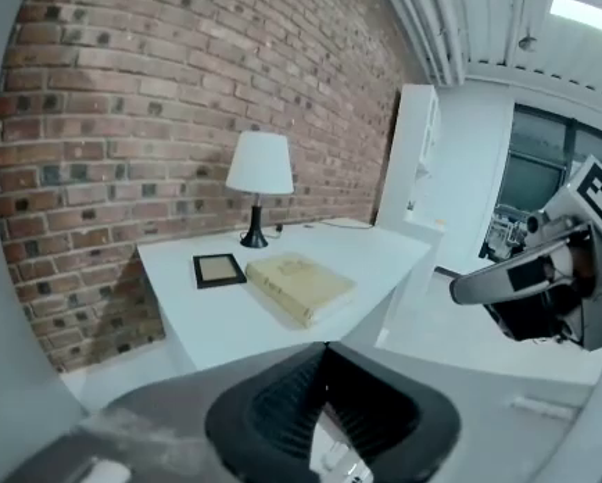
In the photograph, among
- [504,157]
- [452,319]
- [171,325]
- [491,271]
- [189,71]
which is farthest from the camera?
[504,157]

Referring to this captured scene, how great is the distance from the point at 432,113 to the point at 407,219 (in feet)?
3.12

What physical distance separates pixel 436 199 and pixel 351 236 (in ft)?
6.42

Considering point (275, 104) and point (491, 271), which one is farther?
point (275, 104)

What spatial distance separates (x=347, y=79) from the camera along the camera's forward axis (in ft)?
3.23

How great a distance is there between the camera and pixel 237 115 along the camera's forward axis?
26.15 inches

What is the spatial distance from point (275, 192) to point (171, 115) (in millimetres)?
395

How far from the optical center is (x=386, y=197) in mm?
1629

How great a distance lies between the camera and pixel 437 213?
2267 mm

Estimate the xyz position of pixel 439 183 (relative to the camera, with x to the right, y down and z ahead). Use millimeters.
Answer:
(1684, -705, 2196)

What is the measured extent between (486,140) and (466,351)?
2.29 metres

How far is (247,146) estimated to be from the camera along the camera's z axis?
1.864 feet

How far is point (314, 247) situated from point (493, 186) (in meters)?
2.49

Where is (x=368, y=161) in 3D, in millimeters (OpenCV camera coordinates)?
(498, -598, 1447)

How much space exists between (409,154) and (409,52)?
1.13m

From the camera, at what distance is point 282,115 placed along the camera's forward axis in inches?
31.37

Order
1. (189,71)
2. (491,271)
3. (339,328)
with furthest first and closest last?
(189,71)
(339,328)
(491,271)

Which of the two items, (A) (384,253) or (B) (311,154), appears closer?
(A) (384,253)

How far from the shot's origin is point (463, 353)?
1125 mm

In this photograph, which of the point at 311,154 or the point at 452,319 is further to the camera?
the point at 452,319

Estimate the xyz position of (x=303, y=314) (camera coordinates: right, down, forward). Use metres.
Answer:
(0.003, 0.133, 0.370)

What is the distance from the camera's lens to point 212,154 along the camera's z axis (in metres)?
0.66

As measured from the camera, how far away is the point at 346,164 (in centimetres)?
125.4
